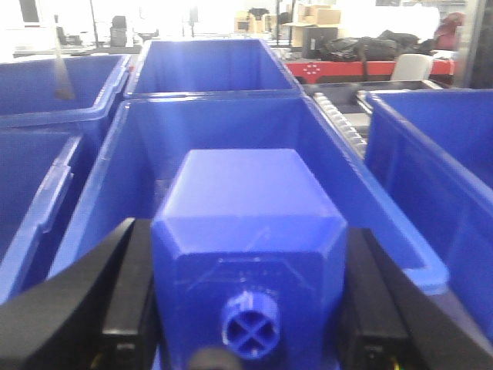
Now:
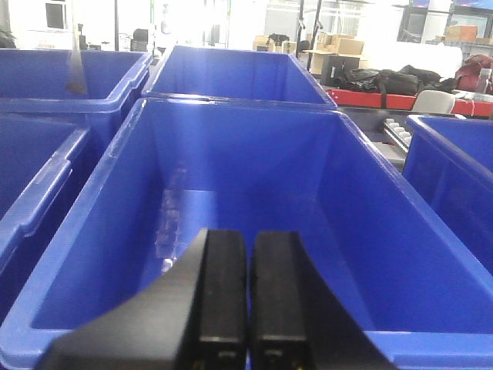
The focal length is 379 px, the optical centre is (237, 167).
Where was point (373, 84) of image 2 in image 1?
[353, 53]
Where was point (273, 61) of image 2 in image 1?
[246, 48]
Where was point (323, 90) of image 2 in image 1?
[291, 74]
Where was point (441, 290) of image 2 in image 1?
hidden
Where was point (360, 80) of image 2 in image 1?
[340, 50]
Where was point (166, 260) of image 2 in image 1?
hidden
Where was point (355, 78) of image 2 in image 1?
[335, 48]
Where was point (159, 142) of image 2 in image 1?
[146, 139]
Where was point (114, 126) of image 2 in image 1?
[103, 130]
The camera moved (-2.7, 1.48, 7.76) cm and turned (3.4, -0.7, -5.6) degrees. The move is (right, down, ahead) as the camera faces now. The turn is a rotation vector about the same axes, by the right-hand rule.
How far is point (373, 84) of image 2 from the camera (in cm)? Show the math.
Same point in image 1: (353, 53)
Lens distortion: small
Corrected for the turn = (353, 53) rotated by (-3.4, 0.7, 5.6) degrees = (366, 89)
Shift in x = 366 - 373 = -7 px, too small to triangulate
Estimated depth ≈ 267.6 cm
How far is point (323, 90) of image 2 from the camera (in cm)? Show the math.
Same point in image 1: (291, 74)
Lens distortion: small
Corrected for the turn = (291, 74) rotated by (-3.4, 0.7, 5.6) degrees = (303, 103)
Shift in x = 303 - 323 = -20 px
Pixels from centre = 303 - 237 = 66 px
Depth = (focal length · move right - pixels from centre · move ahead) / shift = (379 · (-2.7) - 66 · 7.76) / (-20) = (-1023.3 - 512.16) / (-20) = -1535.46 / (-20) = 76.8 cm
